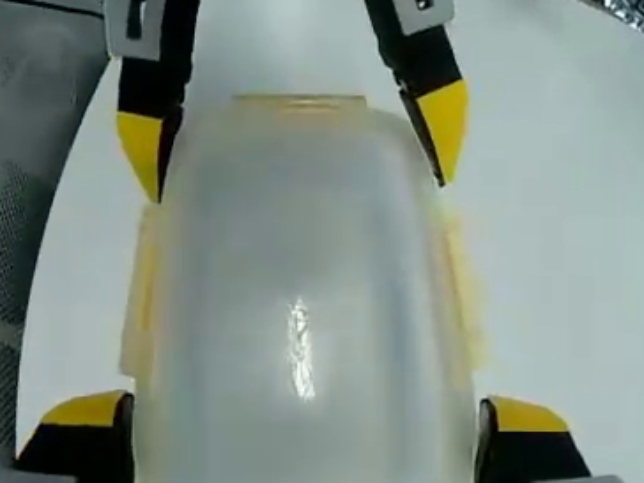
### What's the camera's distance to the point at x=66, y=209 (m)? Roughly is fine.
0.21 m.

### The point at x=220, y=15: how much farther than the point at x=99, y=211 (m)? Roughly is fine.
0.11 m.

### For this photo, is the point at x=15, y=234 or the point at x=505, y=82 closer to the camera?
The point at x=15, y=234.

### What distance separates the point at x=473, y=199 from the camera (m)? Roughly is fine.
0.24 m.

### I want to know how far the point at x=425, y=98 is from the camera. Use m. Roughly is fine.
0.13 m.

